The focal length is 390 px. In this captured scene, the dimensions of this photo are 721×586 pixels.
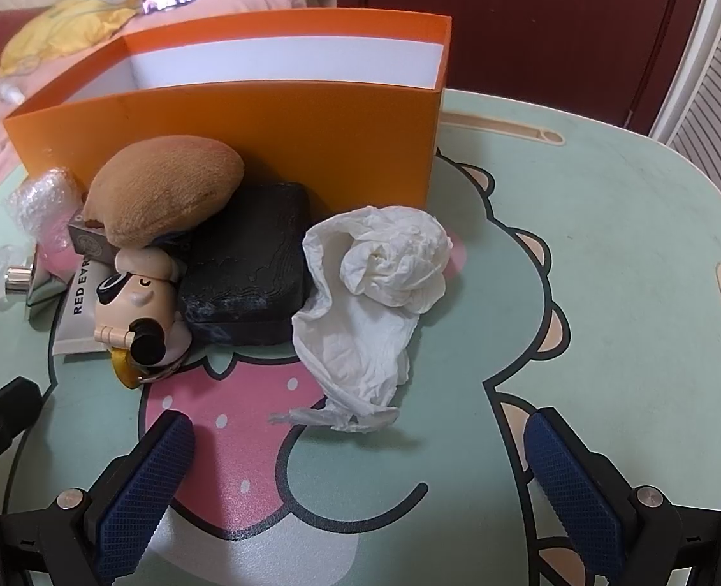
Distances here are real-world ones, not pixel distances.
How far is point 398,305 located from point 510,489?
2.73 inches

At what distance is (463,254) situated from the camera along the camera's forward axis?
16.0cm

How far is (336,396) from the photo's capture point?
100 mm

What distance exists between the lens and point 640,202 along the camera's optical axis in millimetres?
189

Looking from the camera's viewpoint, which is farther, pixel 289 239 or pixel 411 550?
pixel 289 239

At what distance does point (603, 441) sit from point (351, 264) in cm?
10.5

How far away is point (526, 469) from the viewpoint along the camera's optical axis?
0.11 meters

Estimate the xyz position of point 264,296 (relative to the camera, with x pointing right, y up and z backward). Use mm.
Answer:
(-28, -1, -112)

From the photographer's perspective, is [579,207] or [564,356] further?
[579,207]

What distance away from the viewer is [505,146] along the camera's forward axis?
8.37 inches

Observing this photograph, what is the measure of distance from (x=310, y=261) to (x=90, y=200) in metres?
0.08

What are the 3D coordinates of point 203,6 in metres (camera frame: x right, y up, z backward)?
(-0.298, 0.550, -0.561)

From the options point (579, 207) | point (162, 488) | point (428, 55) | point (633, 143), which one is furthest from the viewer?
point (633, 143)

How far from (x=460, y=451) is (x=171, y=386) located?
0.321ft

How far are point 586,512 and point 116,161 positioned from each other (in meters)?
0.17

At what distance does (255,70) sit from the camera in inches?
9.29

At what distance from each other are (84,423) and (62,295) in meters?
0.07

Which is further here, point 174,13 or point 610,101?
point 610,101

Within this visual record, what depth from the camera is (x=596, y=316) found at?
14.1 cm

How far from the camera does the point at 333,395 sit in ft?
0.33

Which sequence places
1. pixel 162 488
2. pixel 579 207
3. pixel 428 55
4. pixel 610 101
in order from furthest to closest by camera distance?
pixel 610 101 → pixel 428 55 → pixel 579 207 → pixel 162 488

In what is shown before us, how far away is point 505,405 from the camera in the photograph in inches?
4.70

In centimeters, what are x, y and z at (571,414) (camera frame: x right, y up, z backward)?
(7.2, -4.1, -11.6)
